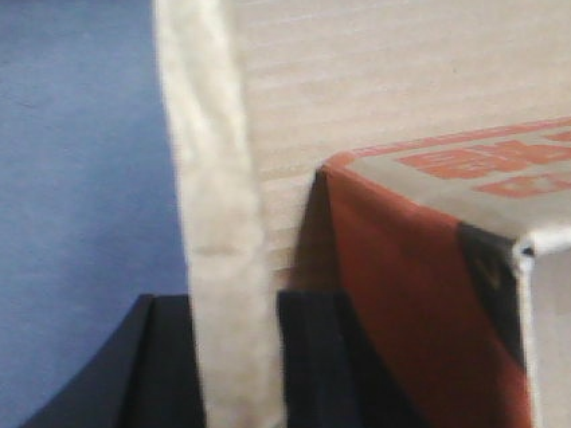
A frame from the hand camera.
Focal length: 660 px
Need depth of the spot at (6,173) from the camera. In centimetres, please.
65 centimetres from the camera.
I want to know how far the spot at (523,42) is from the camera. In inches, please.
I'd say 10 inches.
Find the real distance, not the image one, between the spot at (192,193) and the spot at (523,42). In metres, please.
Roughly 0.22 metres in a straight line.
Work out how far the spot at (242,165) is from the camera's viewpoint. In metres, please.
It's about 0.07 metres away.
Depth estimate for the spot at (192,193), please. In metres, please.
That's 0.08 metres.
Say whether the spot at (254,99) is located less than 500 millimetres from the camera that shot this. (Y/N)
Y
